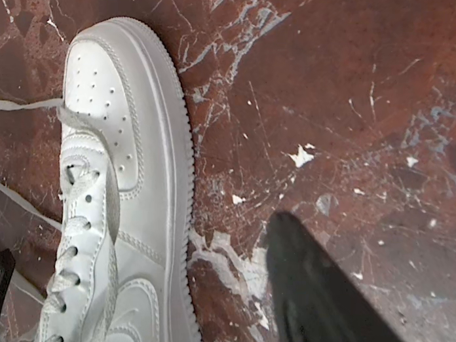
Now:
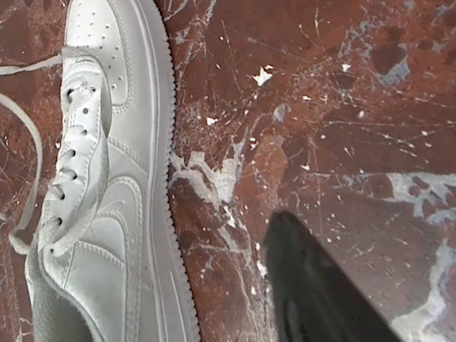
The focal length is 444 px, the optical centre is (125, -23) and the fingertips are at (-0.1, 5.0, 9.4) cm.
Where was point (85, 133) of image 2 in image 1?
[88, 226]
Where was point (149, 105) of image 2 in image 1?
[163, 183]
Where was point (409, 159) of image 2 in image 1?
out of view
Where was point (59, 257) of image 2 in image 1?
out of view
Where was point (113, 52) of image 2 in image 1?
[120, 124]
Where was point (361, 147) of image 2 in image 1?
[432, 264]
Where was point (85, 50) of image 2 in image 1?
[86, 120]
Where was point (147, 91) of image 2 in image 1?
[161, 166]
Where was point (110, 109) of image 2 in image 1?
[117, 196]
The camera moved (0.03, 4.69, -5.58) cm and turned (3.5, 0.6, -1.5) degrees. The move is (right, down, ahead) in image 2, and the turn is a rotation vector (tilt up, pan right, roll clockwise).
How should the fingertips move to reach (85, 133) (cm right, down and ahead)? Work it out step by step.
In image 1: (88, 226)
Lens distortion: small
With the camera's turn undone = (88, 226) rotated by (-3.5, -0.6, 1.5) degrees = (75, 262)
Parallax in y = 262 - 133 = 129 px
Pixels from centre = 262 - (-23) = 285 px
Depth = (focal length × move down - pixels from centre × move ahead) / parallax = (444 × 4.69 - 285 × (-5.58)) / 129 = (2082.36 - (-1590.3)) / 129 = 3672.66 / 129 = 28.5 cm
Right of the camera ≈ -2.5 cm
Down from the camera ≈ 9.3 cm
From the fingertips = (right, down, depth) - fingertips = (-2.5, 9.3, 28.5) - (-0.1, 5.0, 9.4) = (-2.4, 4.3, 19.1) cm
If I closed now, would that point be between the fingertips? no
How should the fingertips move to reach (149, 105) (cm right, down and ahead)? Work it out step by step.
In image 1: (163, 183)
Lens distortion: small
With the camera's turn undone = (163, 183) rotated by (-3.5, -0.6, 1.5) degrees = (154, 218)
Parallax in y = 218 - 105 = 113 px
Pixels from centre = 218 - (-23) = 241 px
Depth = (focal length × move down - pixels from centre × move ahead) / parallax = (444 × 4.69 - 241 × (-5.58)) / 113 = (2082.36 - (-1344.78)) / 113 = 3427.14 / 113 = 30.3 cm
Right of the camera ≈ 1.6 cm
Down from the camera ≈ 8.2 cm
From the fingertips = (right, down, depth) - fingertips = (1.6, 8.2, 30.3) - (-0.1, 5.0, 9.4) = (1.7, 3.2, 20.9) cm
If I closed now, would that point be between the fingertips? no
